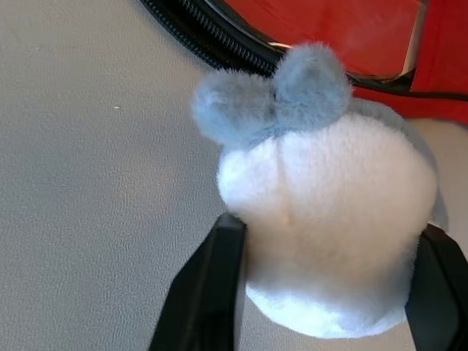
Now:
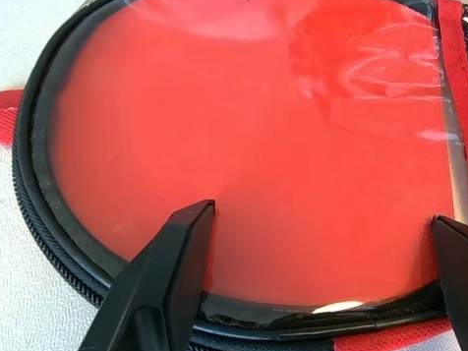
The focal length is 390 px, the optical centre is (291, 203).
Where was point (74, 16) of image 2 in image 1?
out of view
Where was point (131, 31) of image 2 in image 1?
out of view
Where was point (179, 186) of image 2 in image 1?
out of view
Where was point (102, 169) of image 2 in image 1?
out of view
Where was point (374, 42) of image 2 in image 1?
out of view
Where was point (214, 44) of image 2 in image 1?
out of view
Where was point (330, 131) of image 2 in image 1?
out of view
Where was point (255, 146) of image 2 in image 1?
out of view
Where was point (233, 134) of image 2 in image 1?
out of view
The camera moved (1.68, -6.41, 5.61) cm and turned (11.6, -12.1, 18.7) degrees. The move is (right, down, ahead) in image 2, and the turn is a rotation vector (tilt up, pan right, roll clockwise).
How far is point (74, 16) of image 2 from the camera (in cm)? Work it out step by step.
In image 1: out of view, so can't triangulate
Depth by eye ~ 14.7 cm
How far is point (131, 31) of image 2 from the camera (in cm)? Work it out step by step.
In image 1: out of view, so can't triangulate
Depth by eye ~ 15.0 cm
